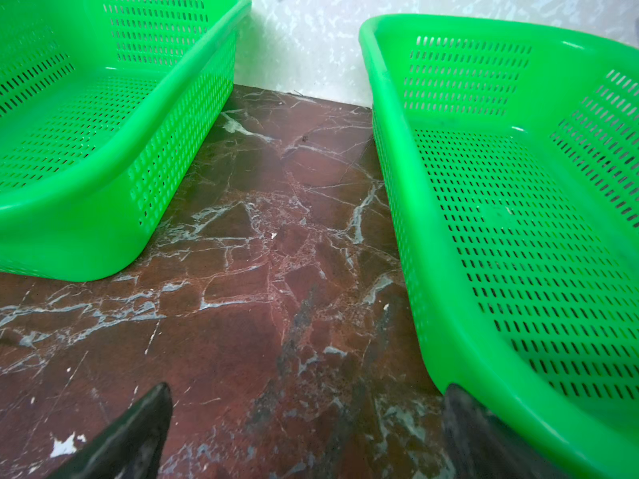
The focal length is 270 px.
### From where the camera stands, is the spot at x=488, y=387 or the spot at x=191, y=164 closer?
the spot at x=488, y=387

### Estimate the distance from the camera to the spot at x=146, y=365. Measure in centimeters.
roughly 15.3 centimeters

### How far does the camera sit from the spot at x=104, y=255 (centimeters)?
roughly 16.1 centimeters

